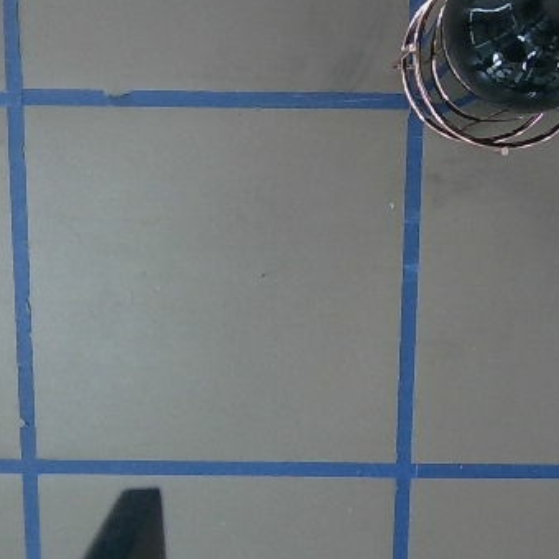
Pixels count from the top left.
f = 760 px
**Report fingertip-to-bottle at [533, 9] range. Answer in inches. A rough figure will do.**
7

